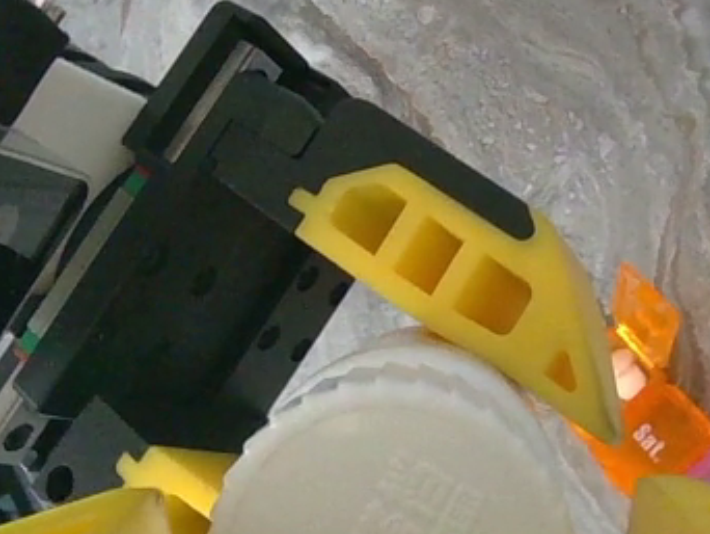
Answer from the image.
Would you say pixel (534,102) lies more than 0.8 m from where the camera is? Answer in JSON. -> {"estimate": false}
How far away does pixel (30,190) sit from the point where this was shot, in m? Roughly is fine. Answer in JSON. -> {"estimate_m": 0.11}
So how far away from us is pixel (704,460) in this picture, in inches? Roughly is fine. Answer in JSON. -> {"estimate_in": 11}
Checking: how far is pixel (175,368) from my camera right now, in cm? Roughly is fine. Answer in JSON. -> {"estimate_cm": 17}
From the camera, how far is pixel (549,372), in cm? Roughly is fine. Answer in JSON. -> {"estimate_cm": 13}
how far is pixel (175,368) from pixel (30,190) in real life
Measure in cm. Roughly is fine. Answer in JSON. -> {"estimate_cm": 6}
